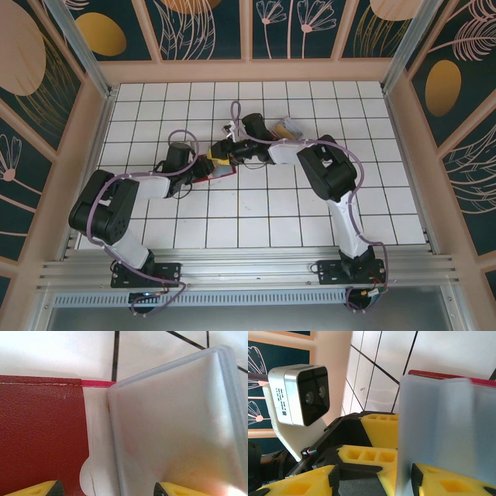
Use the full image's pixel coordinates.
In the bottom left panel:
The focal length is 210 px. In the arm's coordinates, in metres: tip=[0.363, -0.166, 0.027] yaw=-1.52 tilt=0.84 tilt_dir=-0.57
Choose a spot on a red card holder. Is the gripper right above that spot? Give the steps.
Red card holder: at (18, 437)
Spot straight below the gripper: (88, 486)
Offset right in the image ≈ -0.038 m
Offset up in the image ≈ 0.025 m
Image right, in the arm's axes = (cos(yaw), sin(yaw)) = (cos(-1.52), sin(-1.52)) = (0.051, -0.999)
Image up, in the arm's axes = (-sin(yaw), cos(yaw)) = (0.999, 0.051)
Move = offset right × image right + offset up × image up = -0.038 × (0.051, -0.999) + 0.025 × (0.999, 0.051) = (0.023, 0.039) m
New position = tip + move = (0.363, -0.166) + (0.023, 0.039) = (0.386, -0.127) m
Length of the move = √(0.023² + 0.039²) = 0.045 m
Lined up (within 0.02 m)? 0.045 ≥ 0.02, so no
